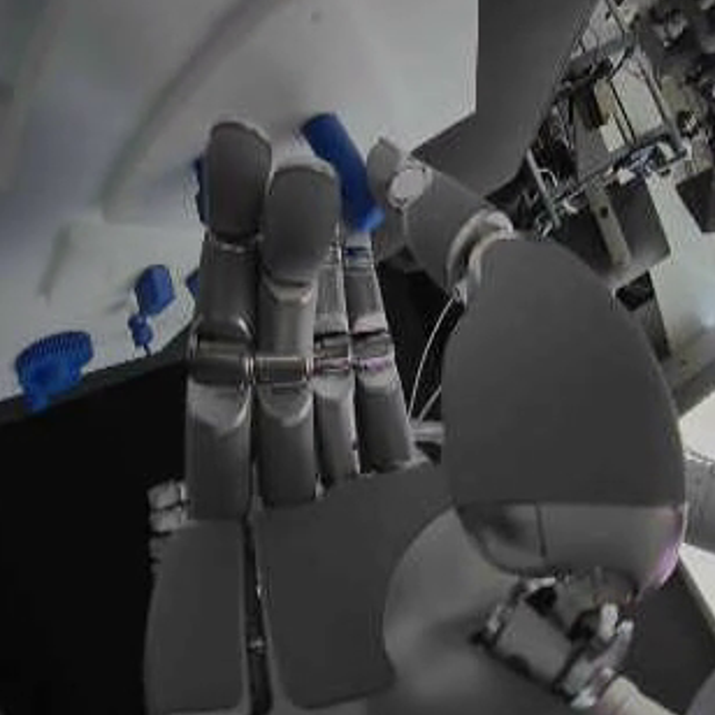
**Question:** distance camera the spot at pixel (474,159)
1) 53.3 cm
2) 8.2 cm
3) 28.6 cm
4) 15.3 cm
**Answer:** 3)

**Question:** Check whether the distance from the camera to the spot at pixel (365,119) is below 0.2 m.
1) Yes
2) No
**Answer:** 1)

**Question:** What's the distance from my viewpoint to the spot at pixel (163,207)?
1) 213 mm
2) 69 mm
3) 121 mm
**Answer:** 3)

